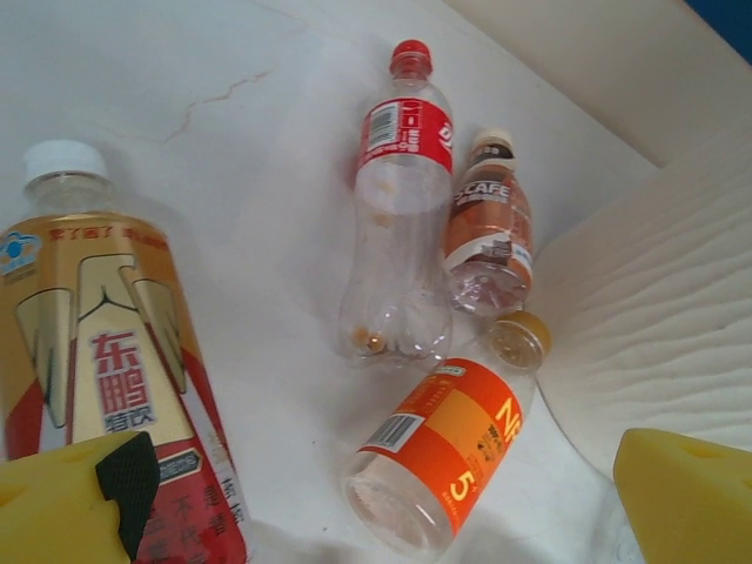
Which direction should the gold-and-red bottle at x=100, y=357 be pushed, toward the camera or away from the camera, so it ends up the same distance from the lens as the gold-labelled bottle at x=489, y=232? Away from the camera
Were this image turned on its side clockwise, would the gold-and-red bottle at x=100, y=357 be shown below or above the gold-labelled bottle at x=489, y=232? Above
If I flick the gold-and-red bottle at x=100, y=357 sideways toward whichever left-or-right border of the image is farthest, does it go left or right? Right
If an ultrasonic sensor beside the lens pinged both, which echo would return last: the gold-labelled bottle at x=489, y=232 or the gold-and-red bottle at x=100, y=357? The gold-labelled bottle
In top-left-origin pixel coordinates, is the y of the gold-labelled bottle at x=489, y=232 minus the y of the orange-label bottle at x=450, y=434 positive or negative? Negative
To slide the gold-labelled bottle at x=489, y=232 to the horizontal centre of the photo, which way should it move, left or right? Left
